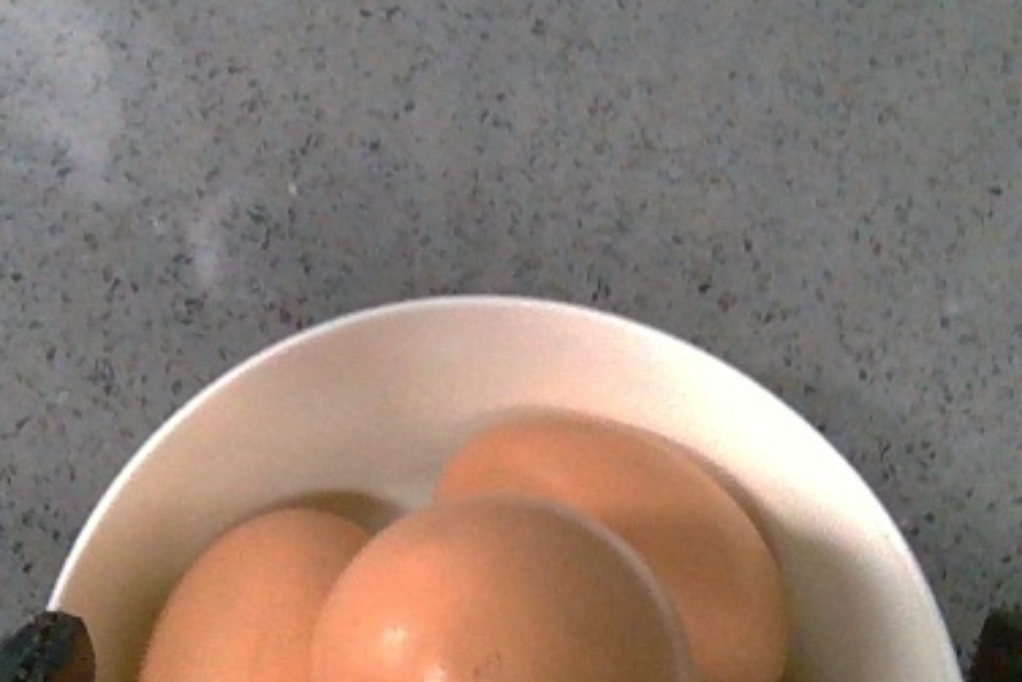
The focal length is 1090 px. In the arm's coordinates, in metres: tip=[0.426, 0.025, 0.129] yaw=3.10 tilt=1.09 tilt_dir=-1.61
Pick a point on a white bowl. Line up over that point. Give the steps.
White bowl: at (354, 381)
Going straight down, the gripper lands at: (509, 656)
Error right in the image ≈ -0.019 m
Error up in the image ≈ 0.053 m
Image right, in the arm's axes = (cos(yaw), sin(yaw)) = (cos(3.10), sin(3.10)) = (-0.999, 0.042)
Image up, in the arm's axes = (-sin(yaw), cos(yaw)) = (-0.042, -0.999)
Move = error right * image right + error up * image up = -0.019 * (-0.999, 0.042) + 0.053 * (-0.042, -0.999) = (0.017, -0.054) m
New position = tip + move = (0.426, 0.025) + (0.017, -0.054) = (0.443, -0.029) m
Distance to move = sqrt(0.017^2 + (-0.054)^2) = 0.057 m
Lined up before moving (within 0.02 m)? 0.057 >= 0.02, so no
